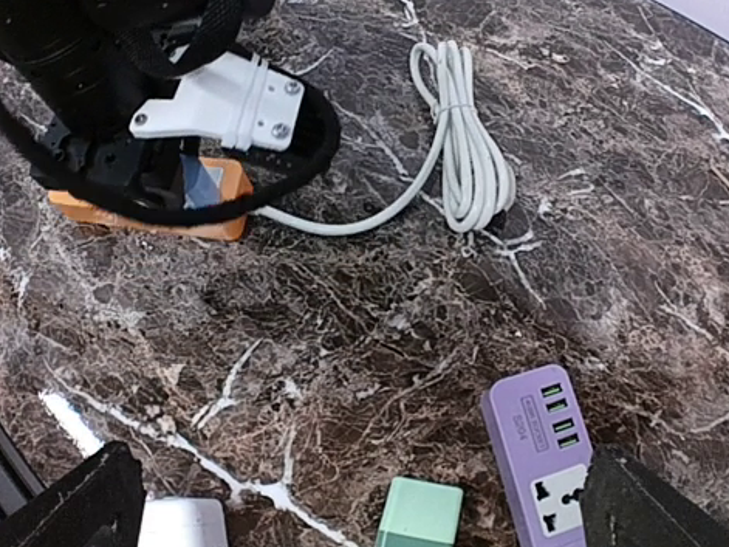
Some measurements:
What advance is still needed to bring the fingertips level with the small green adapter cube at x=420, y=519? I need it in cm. around 9.3 cm
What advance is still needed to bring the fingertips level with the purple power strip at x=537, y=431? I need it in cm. around 12.7 cm
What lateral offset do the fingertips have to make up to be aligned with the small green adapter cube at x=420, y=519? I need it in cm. right: 3.0 cm
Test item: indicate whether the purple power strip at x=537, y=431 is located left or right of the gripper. right
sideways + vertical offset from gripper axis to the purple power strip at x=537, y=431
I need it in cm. right: 9.6 cm, then down: 13.6 cm
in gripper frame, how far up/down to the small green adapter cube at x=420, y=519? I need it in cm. down: 16.7 cm
